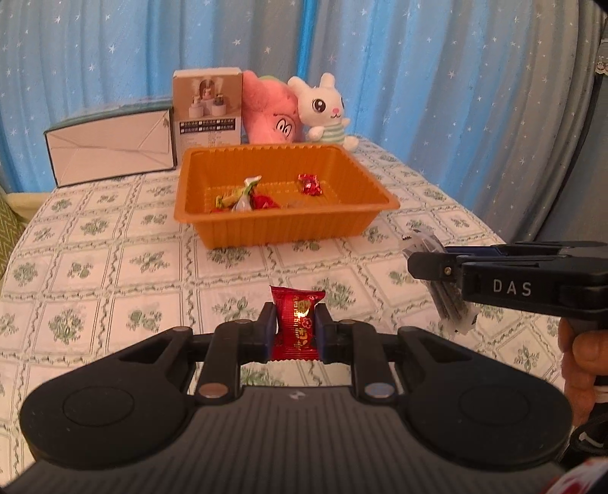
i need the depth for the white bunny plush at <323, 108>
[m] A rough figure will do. 0.53 m
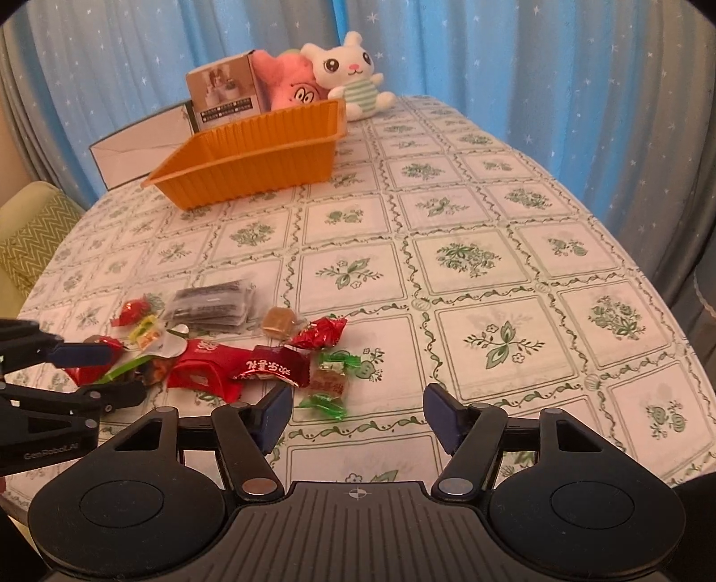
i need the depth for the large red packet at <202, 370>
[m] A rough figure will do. 0.20 m
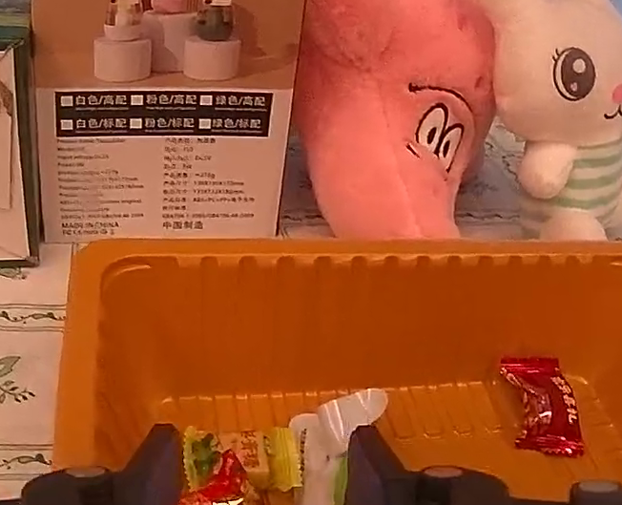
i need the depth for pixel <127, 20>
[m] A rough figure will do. 0.32 m
